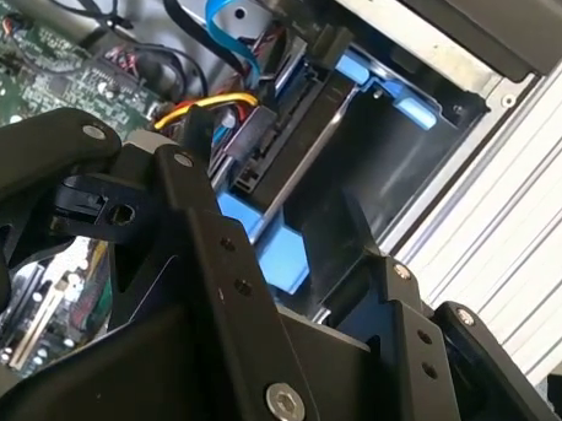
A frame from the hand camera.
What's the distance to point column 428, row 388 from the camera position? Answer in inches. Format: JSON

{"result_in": 3.3}

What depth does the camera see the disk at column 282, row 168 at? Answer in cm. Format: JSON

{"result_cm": 19.9}

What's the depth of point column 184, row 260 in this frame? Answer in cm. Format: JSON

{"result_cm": 8.8}

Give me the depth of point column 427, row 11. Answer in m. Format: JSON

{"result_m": 0.161}

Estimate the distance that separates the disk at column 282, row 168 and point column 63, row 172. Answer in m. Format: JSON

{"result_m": 0.116}

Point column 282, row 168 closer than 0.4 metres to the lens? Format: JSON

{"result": true}

